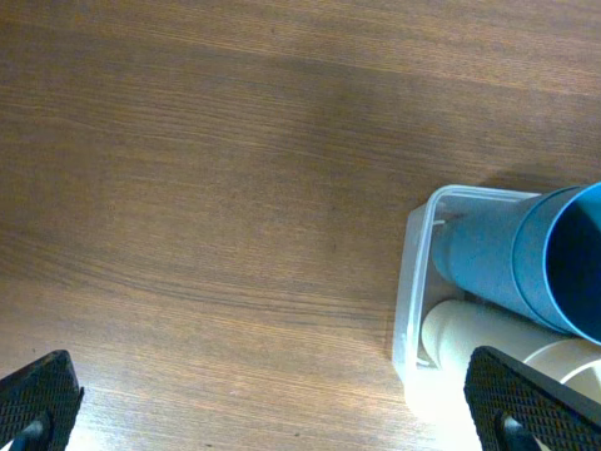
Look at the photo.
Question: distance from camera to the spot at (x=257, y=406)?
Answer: I'd estimate 40.8 centimeters.

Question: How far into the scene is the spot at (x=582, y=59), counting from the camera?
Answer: About 43.5 centimeters from the camera.

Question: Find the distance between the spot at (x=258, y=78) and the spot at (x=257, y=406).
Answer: Just about 33.9 centimeters.

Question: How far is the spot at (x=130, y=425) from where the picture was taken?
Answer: It's 40.4 centimeters away.

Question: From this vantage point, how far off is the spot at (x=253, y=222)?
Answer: About 41.8 centimeters from the camera.

